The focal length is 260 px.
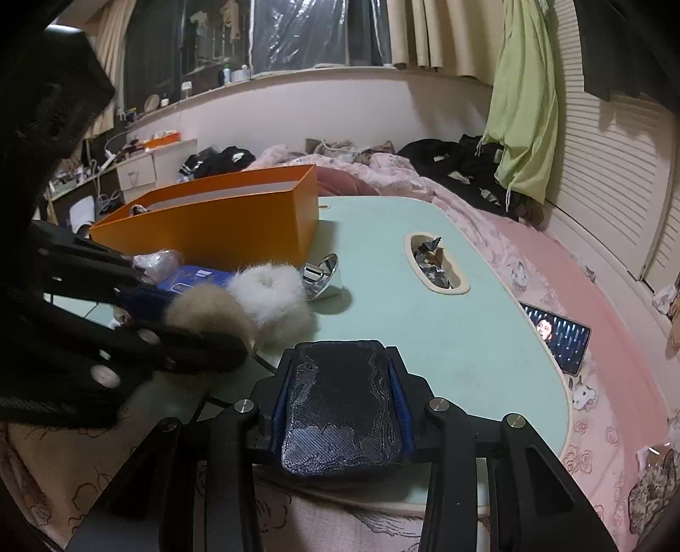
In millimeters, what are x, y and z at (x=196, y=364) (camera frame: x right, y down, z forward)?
(-55, 29, 88)

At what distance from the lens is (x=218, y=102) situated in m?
1.15

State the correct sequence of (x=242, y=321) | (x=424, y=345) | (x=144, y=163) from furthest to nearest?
(x=144, y=163)
(x=424, y=345)
(x=242, y=321)

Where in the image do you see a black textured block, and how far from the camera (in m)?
[340,412], 0.075 m

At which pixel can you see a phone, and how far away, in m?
[557,331], 0.265 m

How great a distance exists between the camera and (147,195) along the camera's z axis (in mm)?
268

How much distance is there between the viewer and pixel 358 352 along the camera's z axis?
99 mm

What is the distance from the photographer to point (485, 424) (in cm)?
6.4

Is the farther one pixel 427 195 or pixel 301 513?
pixel 427 195

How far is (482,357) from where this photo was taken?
127mm

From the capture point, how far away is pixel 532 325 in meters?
0.14

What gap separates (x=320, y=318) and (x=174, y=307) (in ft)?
0.28

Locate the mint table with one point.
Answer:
(425,323)

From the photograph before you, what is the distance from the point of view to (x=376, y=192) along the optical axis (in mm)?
586

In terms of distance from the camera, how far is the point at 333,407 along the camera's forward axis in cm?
7.7

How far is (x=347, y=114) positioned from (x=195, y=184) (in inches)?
46.70

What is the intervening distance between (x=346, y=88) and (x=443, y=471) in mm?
1482

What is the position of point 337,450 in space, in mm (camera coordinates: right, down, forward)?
(-1, 45, 64)

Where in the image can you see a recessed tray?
(434, 263)

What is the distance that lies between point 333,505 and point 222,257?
0.18 m

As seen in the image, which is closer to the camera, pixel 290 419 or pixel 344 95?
pixel 290 419
